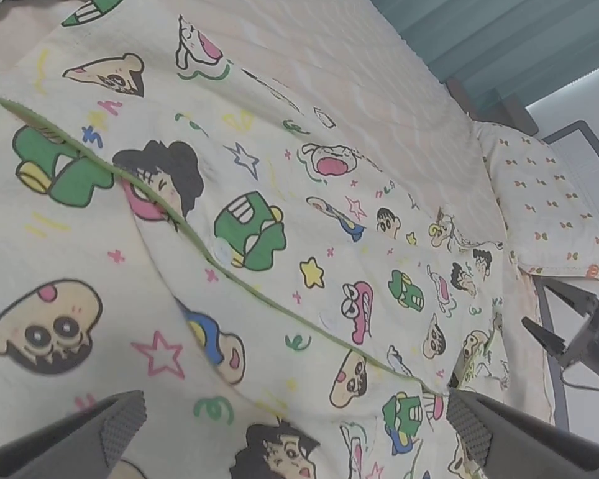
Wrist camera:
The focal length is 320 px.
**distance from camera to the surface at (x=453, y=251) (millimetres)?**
It's 421 mm away.

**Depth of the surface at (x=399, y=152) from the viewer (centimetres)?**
It's roughly 43.8 cm from the lens.

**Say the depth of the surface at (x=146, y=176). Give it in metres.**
The surface at (x=146, y=176) sits about 0.139 m away.

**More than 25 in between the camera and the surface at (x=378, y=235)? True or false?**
false

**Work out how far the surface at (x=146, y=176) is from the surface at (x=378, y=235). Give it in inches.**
Roughly 8.3 in in a straight line.

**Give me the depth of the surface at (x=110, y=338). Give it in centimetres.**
12.7 cm from the camera.

